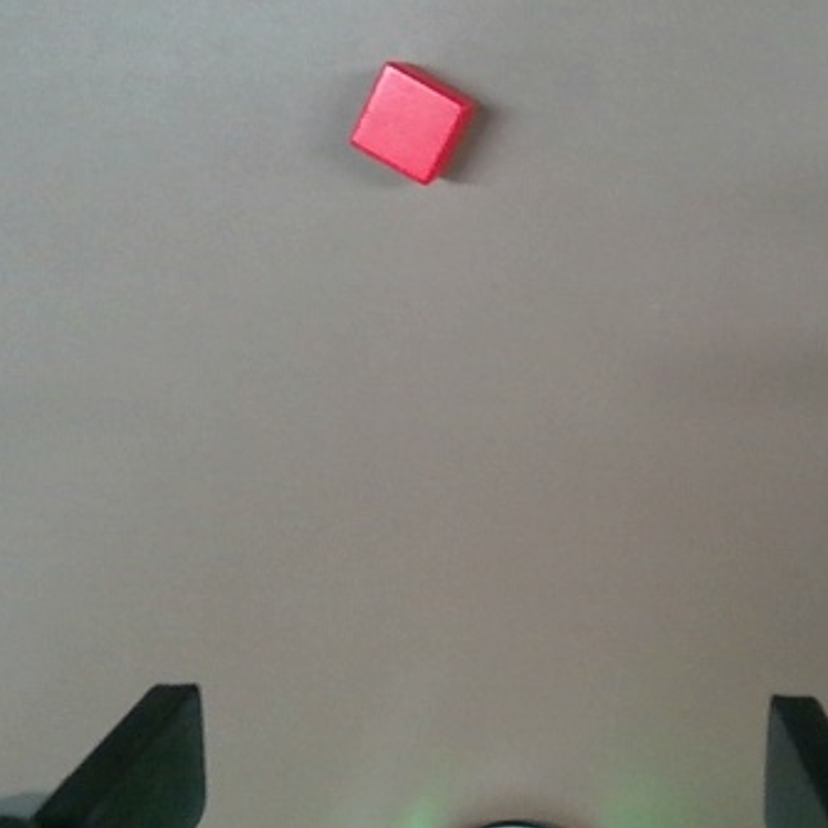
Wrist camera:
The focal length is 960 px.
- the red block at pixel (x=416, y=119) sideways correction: 6cm left
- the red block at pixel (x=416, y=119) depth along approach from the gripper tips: 37cm
